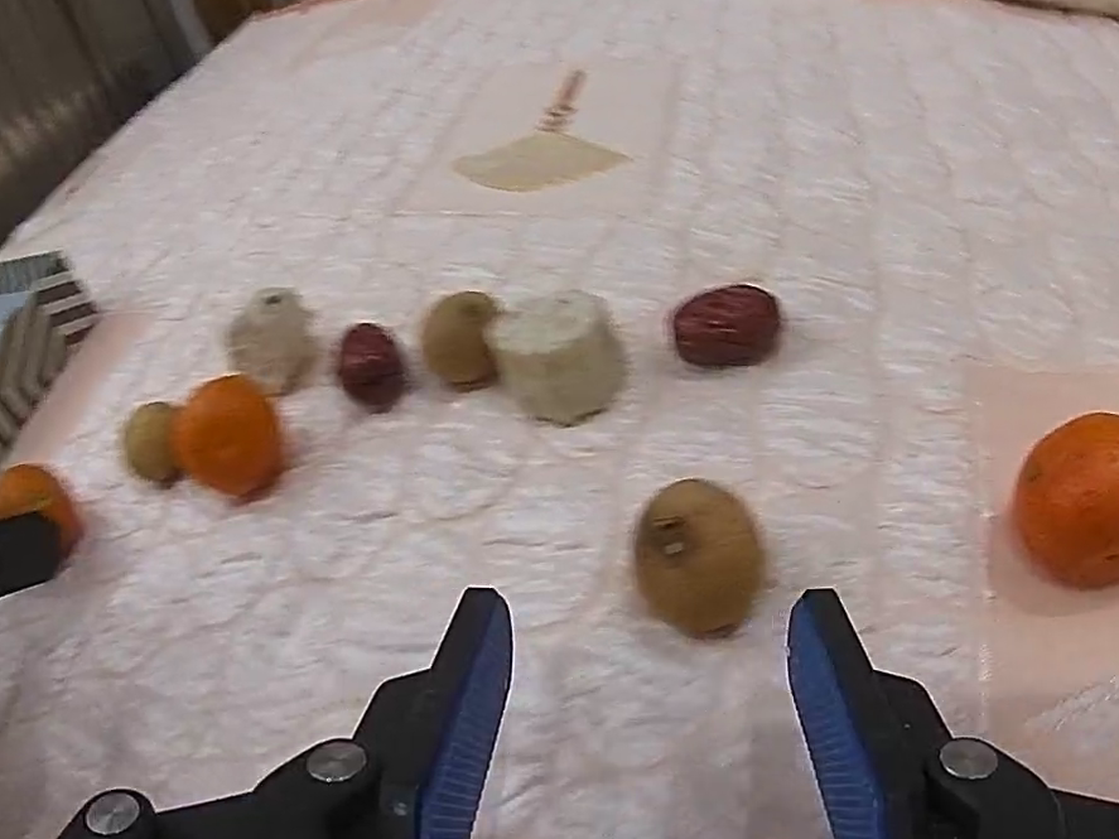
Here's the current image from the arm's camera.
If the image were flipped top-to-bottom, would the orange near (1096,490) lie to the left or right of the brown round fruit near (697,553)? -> right
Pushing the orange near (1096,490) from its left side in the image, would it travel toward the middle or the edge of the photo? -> the edge
